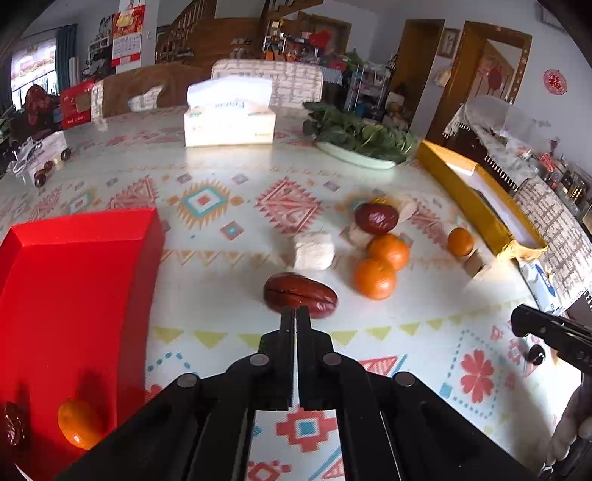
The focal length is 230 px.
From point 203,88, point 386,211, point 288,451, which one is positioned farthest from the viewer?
point 203,88

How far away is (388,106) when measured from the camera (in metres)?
3.053

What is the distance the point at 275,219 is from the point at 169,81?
30.24 inches

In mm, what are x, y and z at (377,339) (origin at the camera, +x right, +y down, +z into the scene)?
(61, 74, 156)

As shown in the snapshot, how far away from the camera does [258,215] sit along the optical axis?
22.9cm

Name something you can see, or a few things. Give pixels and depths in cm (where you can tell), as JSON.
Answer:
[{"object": "red box", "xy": [77, 284]}, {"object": "tissue box", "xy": [230, 119], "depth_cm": 30.0}, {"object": "red date", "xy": [301, 294], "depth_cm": 14.7}]

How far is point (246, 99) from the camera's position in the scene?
314mm

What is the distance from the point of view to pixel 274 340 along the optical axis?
89 mm

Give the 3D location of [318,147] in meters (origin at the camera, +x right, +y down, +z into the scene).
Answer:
(0.038, -0.158, 0.374)

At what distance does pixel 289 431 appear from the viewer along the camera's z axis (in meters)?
0.104

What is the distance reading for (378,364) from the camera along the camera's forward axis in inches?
5.59

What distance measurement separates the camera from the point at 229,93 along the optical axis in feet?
0.985

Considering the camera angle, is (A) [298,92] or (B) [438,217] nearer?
(B) [438,217]

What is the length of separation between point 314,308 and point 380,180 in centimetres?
25.9

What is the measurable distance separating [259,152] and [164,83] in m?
0.634

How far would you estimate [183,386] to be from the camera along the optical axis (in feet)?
0.186

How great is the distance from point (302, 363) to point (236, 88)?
37.1cm

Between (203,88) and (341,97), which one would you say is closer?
(203,88)
